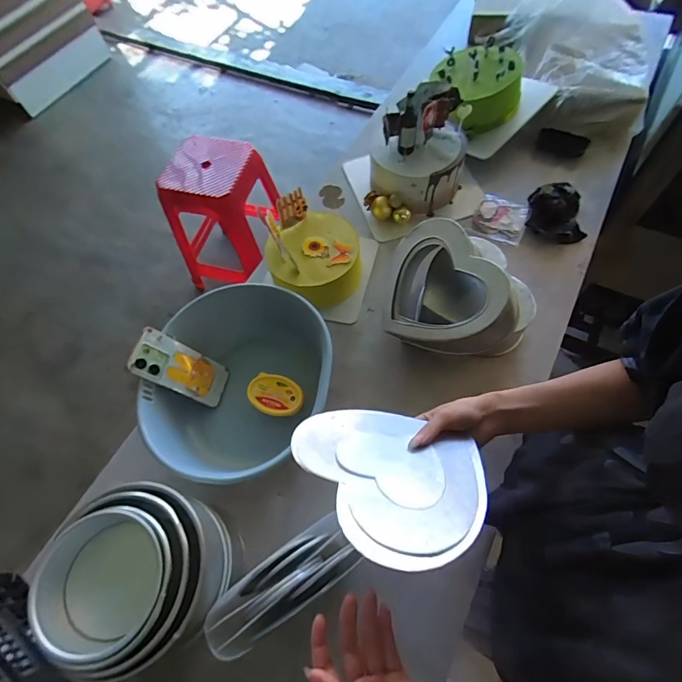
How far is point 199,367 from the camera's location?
2.198 feet

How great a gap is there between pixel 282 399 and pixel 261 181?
100.8 cm

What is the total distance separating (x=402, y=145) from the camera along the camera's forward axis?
0.79 m

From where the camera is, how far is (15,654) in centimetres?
48.6

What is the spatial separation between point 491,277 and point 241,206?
2.969ft

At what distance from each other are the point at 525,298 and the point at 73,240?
6.012ft

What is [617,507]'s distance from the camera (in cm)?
35.1

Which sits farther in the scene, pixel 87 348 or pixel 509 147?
pixel 87 348

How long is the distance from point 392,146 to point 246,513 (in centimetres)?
73.6

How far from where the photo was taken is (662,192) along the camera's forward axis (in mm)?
800

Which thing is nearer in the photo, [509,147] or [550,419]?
[550,419]

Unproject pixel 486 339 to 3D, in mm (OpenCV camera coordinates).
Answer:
(224, -2, 614)

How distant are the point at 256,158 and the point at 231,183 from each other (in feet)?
0.50

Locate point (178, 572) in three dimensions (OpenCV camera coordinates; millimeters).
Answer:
(-177, 253, 435)

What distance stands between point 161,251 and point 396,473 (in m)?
1.84

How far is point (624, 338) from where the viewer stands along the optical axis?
43.7cm

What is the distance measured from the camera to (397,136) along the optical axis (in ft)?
2.61

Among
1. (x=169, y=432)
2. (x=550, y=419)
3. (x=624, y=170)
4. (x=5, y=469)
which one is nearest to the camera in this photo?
(x=550, y=419)

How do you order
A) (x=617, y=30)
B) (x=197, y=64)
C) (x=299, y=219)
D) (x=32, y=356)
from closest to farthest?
(x=299, y=219) → (x=617, y=30) → (x=32, y=356) → (x=197, y=64)

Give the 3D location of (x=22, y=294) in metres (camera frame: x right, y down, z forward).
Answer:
(-1.134, -0.166, 1.418)

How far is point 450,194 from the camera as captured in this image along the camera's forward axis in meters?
0.82

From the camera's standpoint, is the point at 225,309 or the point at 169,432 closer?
the point at 169,432

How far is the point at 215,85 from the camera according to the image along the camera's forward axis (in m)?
2.20
